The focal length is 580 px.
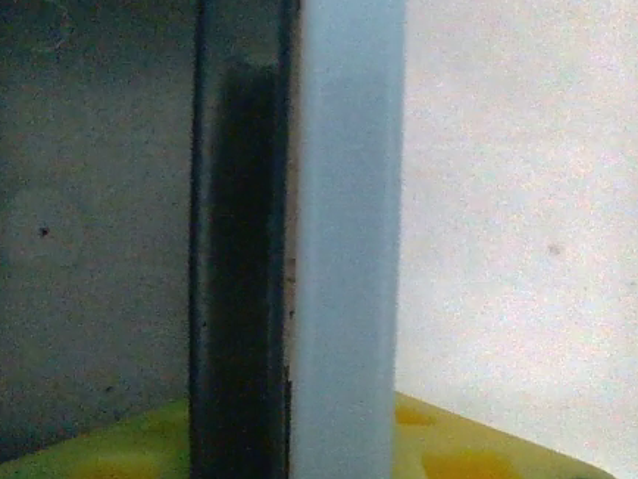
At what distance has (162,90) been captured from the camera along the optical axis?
12.6 centimetres

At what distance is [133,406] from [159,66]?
78 mm

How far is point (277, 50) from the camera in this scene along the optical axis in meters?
0.056

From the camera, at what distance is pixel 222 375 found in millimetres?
59

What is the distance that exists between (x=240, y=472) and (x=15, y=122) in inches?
4.02

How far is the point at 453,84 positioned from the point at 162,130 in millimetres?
66

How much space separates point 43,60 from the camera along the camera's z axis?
12.4 cm

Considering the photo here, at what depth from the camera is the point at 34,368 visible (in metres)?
0.130

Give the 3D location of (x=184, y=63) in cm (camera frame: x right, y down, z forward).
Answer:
(-3.0, -4.0, 12.6)

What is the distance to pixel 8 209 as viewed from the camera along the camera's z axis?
0.414 feet

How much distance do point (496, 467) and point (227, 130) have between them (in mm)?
52

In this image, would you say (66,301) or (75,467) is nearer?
(75,467)

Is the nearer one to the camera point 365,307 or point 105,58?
point 365,307

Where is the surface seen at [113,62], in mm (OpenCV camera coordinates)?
(-46, -40, 125)

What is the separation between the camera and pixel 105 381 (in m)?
0.130

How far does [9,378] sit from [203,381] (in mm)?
94

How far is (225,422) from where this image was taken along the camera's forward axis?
0.196 ft

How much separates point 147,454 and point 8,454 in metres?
0.084

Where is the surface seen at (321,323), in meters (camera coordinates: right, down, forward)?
(0.000, 0.008, 0.059)

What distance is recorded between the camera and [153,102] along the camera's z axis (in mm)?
126

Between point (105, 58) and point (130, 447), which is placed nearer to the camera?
point (130, 447)
